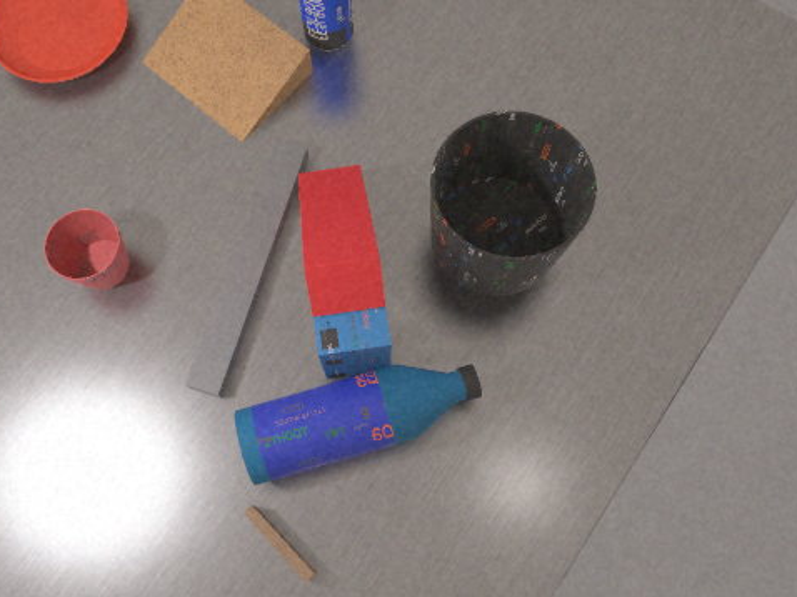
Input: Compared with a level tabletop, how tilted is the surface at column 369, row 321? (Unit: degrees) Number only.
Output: 0
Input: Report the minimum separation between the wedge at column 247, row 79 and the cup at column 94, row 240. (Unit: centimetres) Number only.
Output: 15.6
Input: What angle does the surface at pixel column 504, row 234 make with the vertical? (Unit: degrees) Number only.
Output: 90
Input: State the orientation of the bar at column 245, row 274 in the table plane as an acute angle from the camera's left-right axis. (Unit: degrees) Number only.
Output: 74
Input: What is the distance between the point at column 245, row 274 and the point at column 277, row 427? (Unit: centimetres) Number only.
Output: 16.3
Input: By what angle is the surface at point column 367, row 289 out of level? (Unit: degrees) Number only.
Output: 54
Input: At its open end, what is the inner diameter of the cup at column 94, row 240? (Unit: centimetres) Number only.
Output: 6.7
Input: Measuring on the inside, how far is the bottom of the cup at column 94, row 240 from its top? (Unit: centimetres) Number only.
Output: 5.3
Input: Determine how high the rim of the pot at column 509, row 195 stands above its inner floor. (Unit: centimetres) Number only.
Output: 10.9
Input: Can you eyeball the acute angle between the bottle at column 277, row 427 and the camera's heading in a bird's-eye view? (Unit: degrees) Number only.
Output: 71
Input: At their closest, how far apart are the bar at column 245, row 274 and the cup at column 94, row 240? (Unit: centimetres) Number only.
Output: 9.4
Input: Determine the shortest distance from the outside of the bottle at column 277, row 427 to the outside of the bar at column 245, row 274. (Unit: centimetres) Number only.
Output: 2.8
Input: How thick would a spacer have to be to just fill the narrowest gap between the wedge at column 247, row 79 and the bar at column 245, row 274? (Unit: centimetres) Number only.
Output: 3.4
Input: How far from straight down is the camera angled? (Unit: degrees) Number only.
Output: 18
